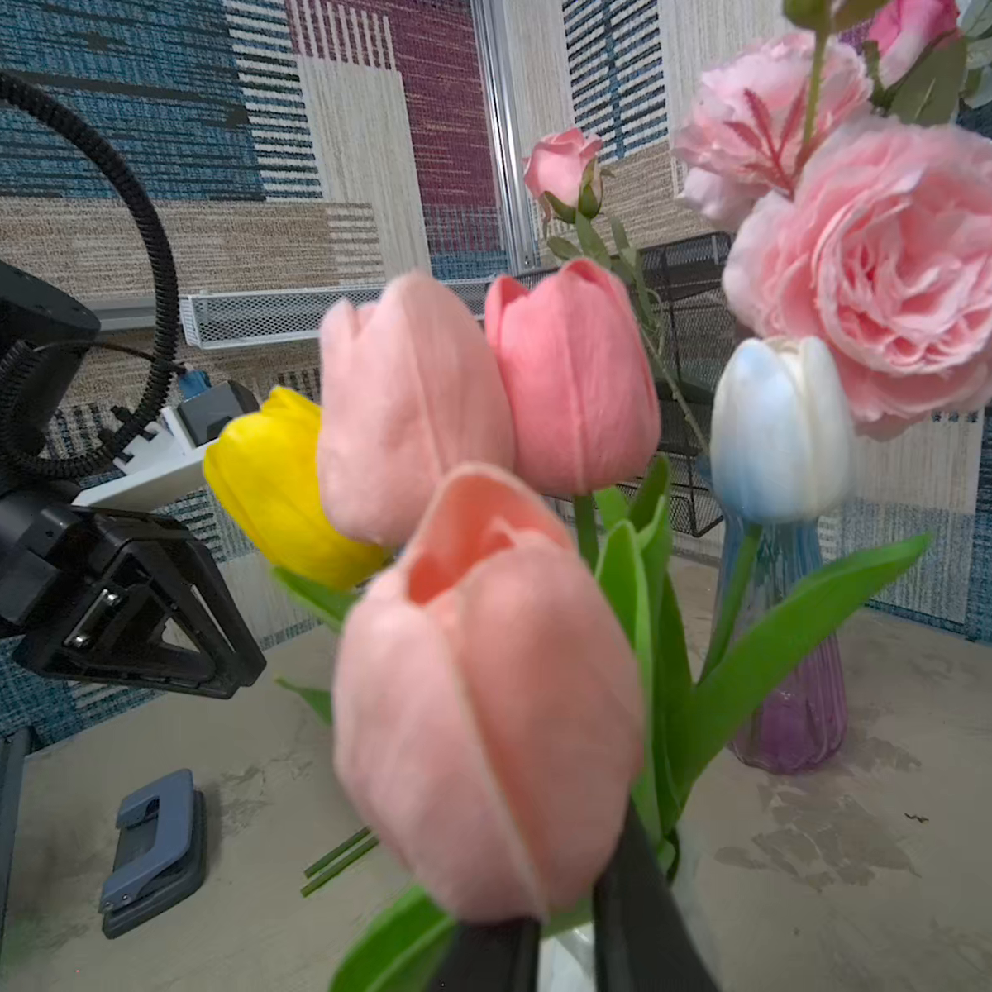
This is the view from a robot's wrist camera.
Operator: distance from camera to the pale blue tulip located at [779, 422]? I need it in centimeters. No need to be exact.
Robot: 13 cm from the camera.
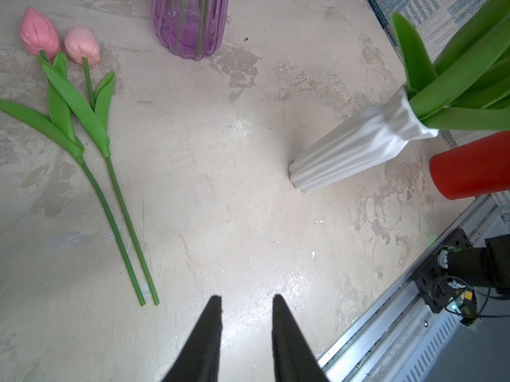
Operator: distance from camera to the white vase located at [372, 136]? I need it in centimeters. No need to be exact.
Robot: 21 cm from the camera.
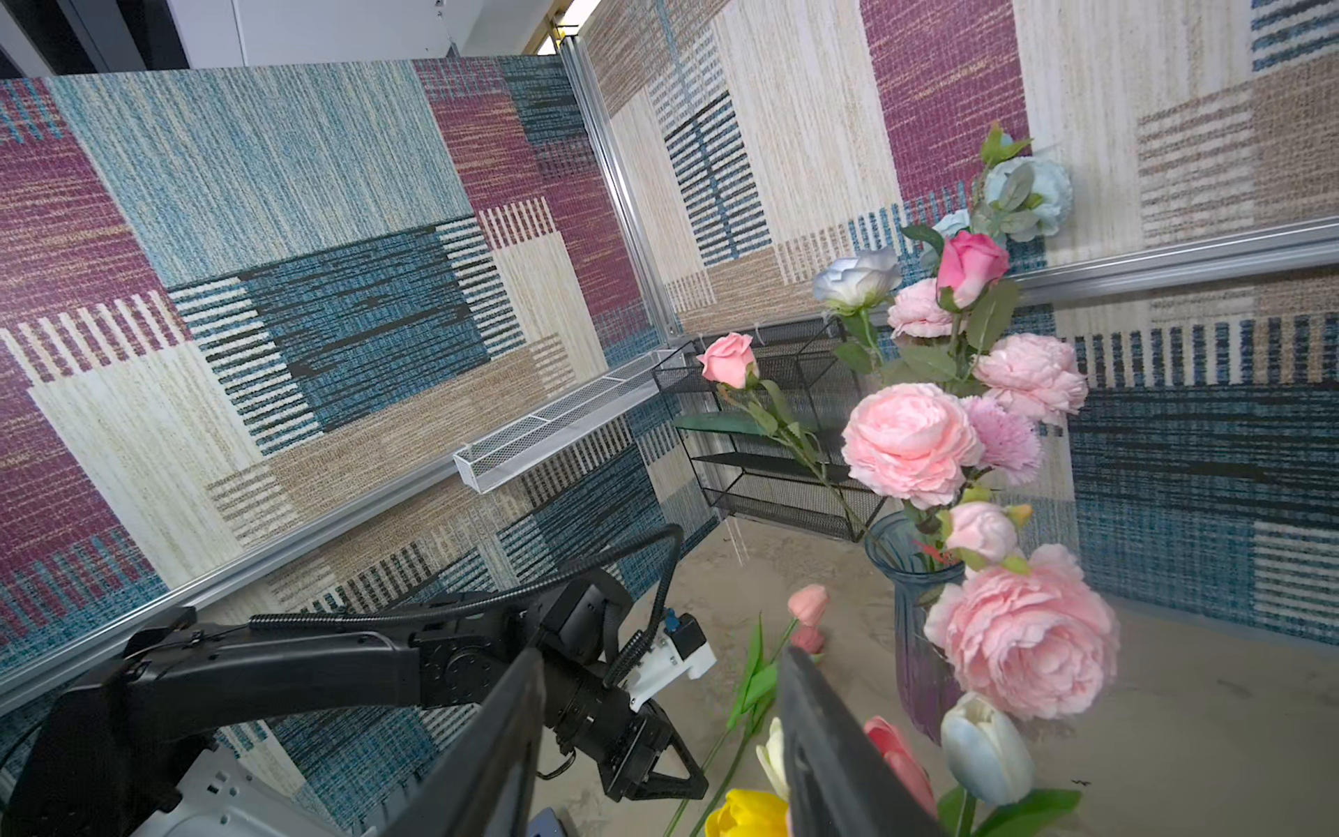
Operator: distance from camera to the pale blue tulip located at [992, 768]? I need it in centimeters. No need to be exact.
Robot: 21 cm from the camera.
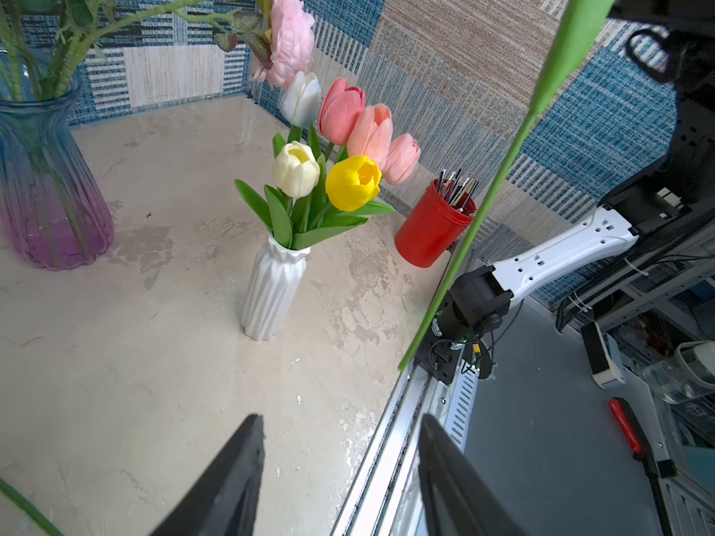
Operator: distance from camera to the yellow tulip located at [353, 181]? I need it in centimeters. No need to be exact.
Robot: 20 cm from the camera.
